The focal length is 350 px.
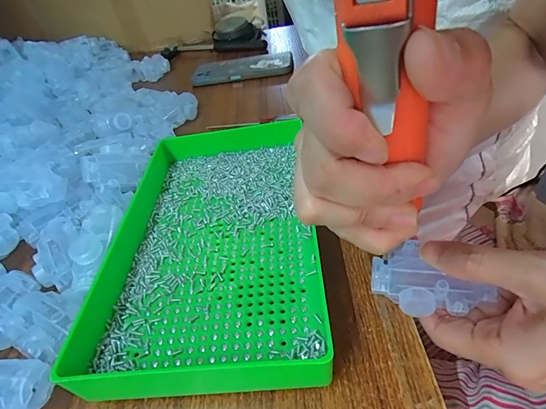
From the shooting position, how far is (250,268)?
0.813ft

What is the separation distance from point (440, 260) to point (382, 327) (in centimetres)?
5.4

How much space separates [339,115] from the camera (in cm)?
12.6

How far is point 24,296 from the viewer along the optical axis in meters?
0.250

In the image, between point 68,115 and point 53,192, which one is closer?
point 53,192

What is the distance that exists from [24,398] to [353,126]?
0.726 feet

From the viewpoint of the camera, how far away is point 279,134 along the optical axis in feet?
1.159

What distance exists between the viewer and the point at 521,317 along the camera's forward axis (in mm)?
171

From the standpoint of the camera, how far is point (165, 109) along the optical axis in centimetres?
44.7

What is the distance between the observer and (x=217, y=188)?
12.63 inches

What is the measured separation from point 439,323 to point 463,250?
4.7 centimetres

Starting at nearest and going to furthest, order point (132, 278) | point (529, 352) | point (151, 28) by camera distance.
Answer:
1. point (529, 352)
2. point (132, 278)
3. point (151, 28)

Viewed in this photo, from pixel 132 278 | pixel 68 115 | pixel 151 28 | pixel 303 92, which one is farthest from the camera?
pixel 151 28

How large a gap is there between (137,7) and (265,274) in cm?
71.6

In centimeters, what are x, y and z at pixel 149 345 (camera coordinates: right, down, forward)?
(-7.7, 8.8, 21.5)

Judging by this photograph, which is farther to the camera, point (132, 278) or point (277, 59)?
point (277, 59)

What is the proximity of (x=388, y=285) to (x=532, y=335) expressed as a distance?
74mm

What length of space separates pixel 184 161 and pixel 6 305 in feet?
0.635

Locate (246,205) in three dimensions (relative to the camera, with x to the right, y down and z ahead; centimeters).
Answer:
(-2.3, 0.1, 29.7)

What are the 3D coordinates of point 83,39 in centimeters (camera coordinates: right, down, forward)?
(-34.3, -29.8, 63.6)

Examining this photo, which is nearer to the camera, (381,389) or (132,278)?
(381,389)

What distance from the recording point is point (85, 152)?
396 millimetres

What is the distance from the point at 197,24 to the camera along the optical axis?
2.934 feet
